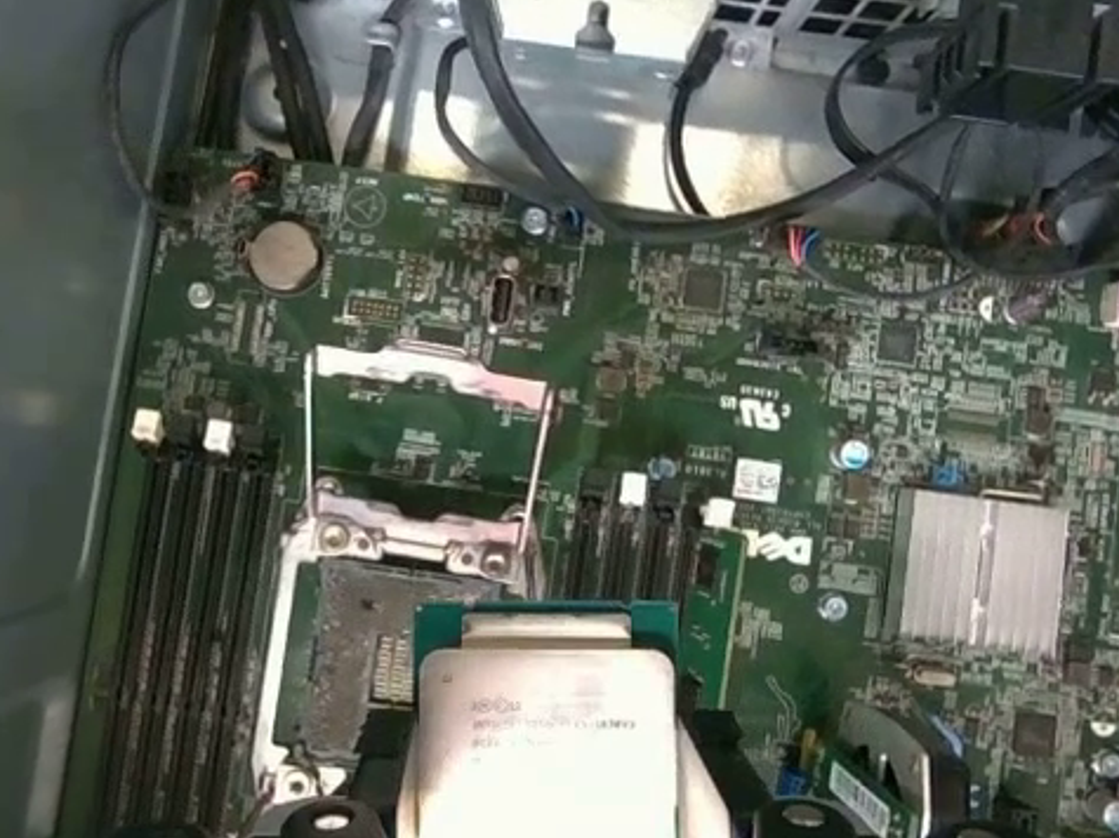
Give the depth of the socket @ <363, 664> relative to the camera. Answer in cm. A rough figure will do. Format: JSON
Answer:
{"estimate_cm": 27}
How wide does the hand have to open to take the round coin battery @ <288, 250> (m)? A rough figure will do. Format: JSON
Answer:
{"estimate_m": 0.02}
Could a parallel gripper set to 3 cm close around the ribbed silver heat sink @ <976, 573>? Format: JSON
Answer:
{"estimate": false}
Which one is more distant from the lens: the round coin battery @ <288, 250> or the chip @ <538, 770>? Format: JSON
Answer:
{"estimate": "round coin battery"}
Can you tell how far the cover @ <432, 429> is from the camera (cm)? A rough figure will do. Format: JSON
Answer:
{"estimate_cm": 27}
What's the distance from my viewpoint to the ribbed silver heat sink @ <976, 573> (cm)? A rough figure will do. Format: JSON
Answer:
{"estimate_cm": 26}
